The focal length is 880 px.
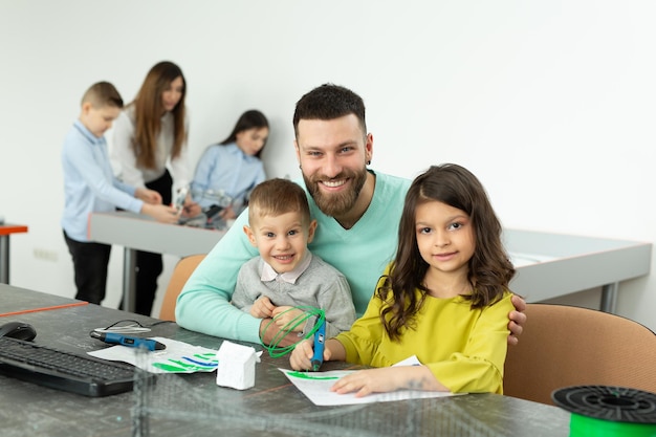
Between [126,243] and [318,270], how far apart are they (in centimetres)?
200

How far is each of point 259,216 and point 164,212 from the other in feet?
6.00

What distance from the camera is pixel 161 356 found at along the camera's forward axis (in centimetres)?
171

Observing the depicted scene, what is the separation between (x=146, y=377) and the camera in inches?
50.0

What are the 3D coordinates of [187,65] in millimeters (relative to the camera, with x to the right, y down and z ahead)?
(-873, -947, 5477)

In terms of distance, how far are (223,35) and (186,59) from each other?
0.32m

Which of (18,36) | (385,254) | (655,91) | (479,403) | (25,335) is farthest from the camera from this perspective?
(18,36)

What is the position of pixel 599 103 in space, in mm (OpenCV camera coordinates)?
(1211, -513, 3939)

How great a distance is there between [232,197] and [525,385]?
3114 mm

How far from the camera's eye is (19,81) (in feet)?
20.7

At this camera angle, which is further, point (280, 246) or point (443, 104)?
point (443, 104)

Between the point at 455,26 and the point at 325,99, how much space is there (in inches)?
95.8

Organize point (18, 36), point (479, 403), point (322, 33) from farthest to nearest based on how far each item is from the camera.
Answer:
1. point (18, 36)
2. point (322, 33)
3. point (479, 403)

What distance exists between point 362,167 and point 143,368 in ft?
3.24

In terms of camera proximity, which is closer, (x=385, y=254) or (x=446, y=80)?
(x=385, y=254)

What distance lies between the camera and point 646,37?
3.79 meters

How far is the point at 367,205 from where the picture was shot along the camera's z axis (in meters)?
2.20

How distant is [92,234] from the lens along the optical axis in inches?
159

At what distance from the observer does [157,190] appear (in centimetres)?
500

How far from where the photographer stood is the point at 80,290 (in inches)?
174

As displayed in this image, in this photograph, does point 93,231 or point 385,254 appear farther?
point 93,231

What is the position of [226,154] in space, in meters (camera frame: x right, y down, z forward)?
(-0.59, -0.37, 5.12)

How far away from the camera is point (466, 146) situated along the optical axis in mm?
4348
